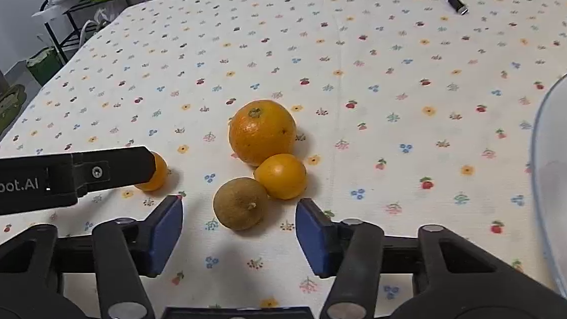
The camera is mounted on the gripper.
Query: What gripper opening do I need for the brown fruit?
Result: approx. 0.028 metres
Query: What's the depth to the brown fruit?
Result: approx. 0.178 metres
